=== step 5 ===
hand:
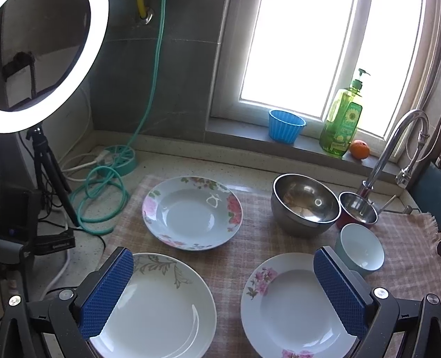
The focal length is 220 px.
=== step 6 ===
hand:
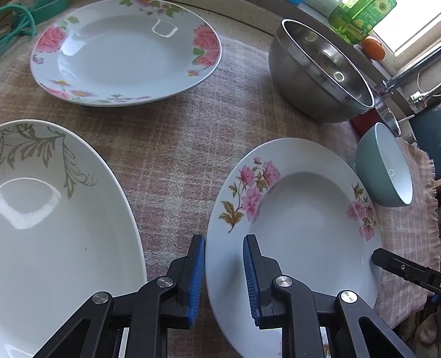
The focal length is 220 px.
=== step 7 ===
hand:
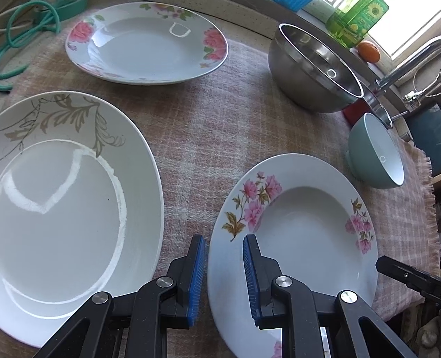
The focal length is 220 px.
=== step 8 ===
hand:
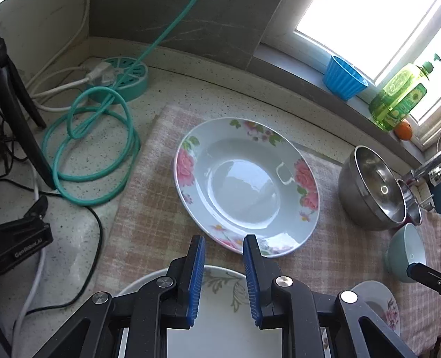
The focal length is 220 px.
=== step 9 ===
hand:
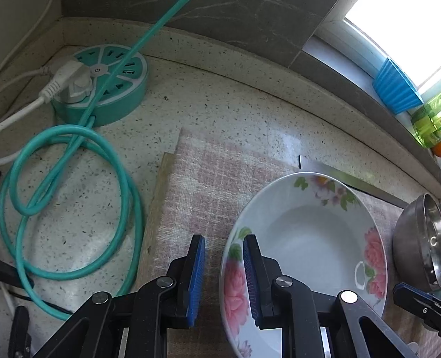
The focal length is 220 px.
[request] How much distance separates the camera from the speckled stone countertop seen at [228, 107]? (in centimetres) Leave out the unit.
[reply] 26.0
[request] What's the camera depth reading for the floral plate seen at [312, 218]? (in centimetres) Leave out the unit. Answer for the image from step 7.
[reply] 19.2
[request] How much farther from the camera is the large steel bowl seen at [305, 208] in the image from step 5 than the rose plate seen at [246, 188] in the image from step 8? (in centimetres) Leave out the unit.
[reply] 15.5
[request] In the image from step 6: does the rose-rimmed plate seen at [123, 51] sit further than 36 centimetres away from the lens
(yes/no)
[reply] no
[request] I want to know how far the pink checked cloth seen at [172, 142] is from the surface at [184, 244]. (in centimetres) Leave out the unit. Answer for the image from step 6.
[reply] 7.7
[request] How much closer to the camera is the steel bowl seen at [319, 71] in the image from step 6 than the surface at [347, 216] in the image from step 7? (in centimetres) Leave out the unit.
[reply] 3.7
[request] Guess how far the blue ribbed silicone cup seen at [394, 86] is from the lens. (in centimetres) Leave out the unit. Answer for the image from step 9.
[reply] 25.7
